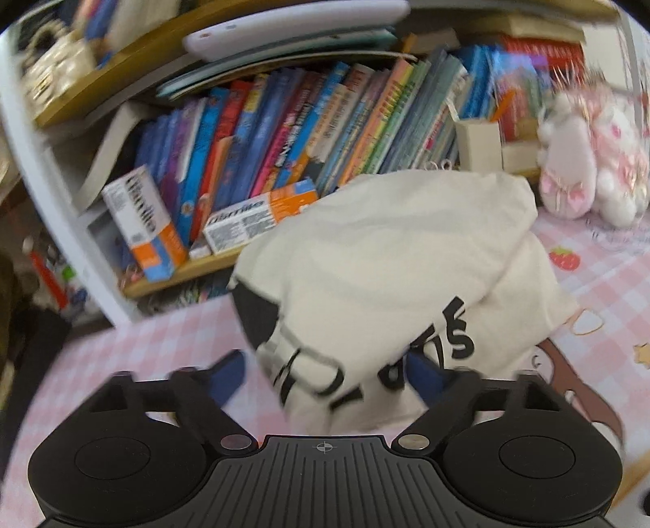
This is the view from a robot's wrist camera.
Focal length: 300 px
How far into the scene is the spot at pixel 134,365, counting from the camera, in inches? around 11.1 in
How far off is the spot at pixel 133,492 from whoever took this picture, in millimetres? around 37 mm
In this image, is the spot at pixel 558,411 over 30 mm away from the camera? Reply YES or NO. YES
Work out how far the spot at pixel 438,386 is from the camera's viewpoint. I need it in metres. around 0.095 m
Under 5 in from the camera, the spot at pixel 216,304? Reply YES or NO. NO
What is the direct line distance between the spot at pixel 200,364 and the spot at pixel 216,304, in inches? around 3.5 in
